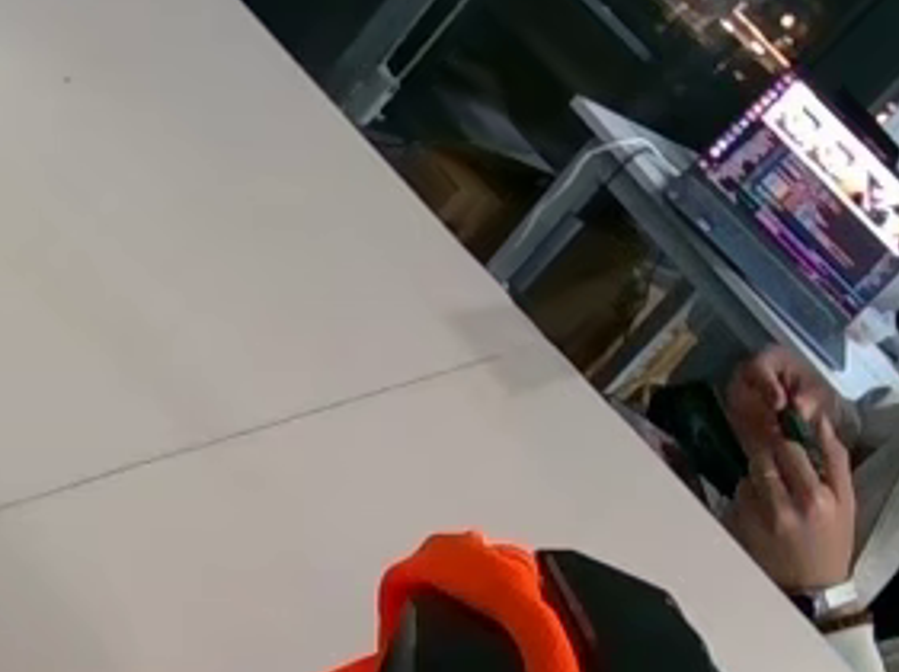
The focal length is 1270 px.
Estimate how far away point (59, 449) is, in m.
0.353
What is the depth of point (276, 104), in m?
0.668
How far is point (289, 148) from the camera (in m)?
0.634
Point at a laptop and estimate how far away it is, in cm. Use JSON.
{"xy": [795, 193], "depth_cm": 153.1}
